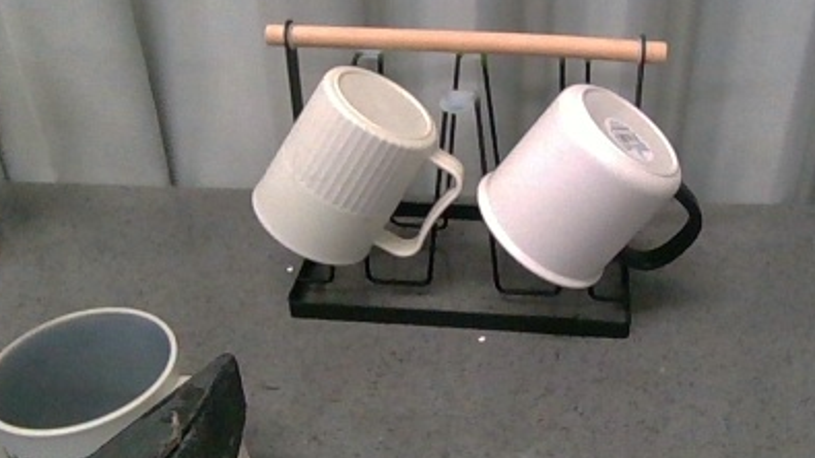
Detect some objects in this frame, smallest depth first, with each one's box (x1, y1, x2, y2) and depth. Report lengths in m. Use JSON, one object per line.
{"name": "white mug", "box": [477, 85, 702, 289], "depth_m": 0.454}
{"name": "white mug", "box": [252, 66, 464, 266], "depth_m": 0.473}
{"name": "black dish rack", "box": [266, 21, 666, 338], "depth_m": 0.587}

